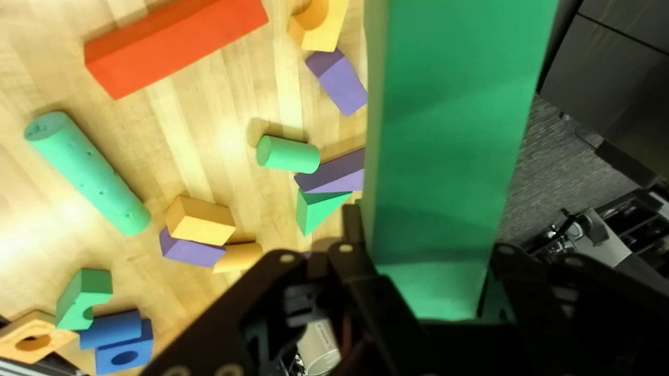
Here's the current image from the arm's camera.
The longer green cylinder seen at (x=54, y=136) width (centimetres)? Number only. 3.8
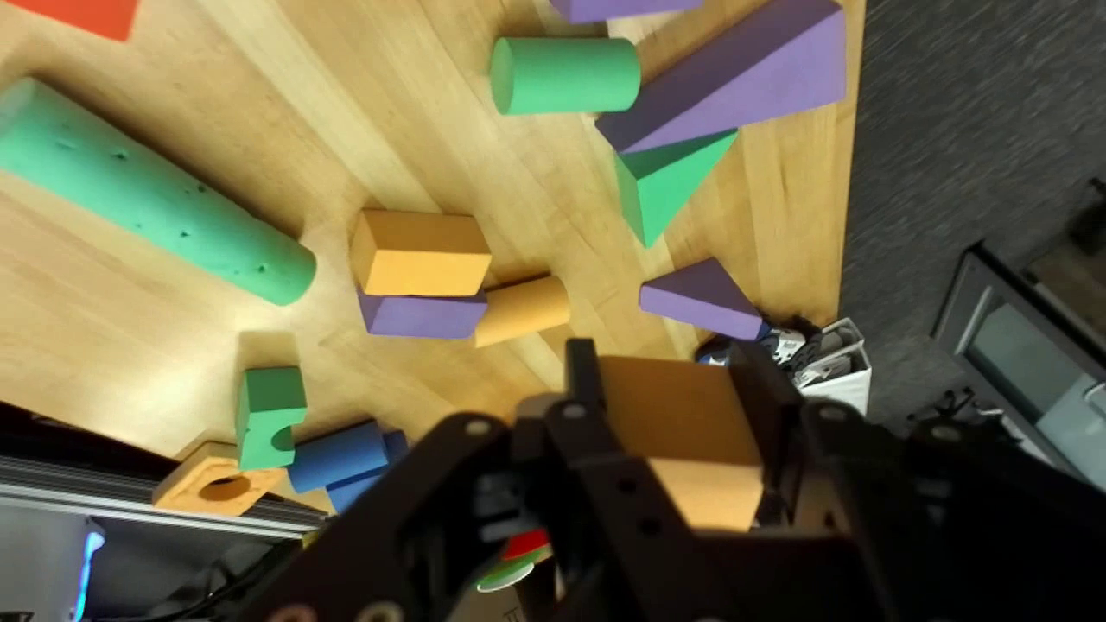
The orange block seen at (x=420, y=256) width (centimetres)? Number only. 5.1
